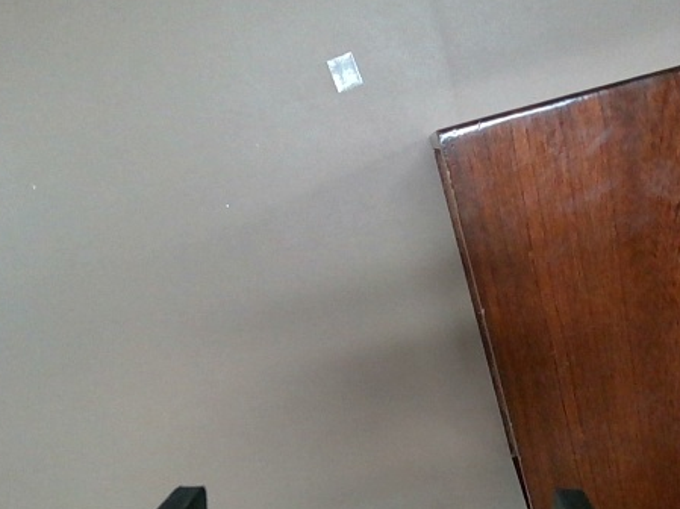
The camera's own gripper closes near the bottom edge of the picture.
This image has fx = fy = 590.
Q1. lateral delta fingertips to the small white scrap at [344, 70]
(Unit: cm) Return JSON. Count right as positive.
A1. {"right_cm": -6}

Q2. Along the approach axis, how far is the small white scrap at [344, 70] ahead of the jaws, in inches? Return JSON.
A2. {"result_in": 15}

